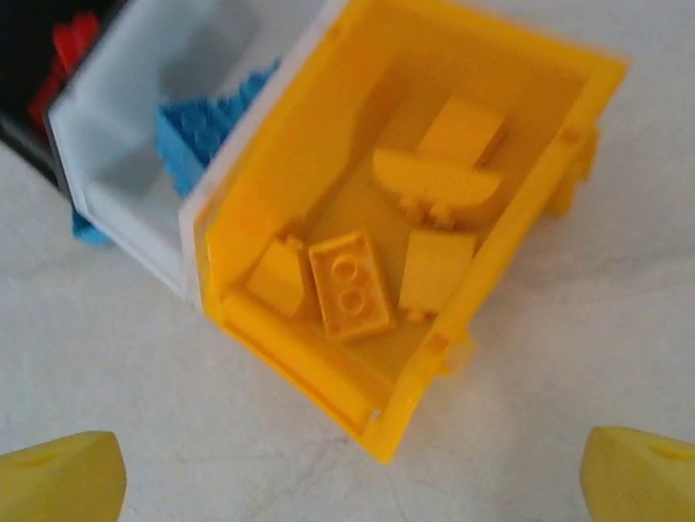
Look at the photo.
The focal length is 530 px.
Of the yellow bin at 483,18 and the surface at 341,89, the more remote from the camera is the surface at 341,89.
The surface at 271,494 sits 0.267 metres from the camera.
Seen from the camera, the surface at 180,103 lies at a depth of 0.284 metres.
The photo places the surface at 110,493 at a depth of 0.089 metres.
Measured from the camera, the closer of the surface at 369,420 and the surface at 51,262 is the surface at 369,420.
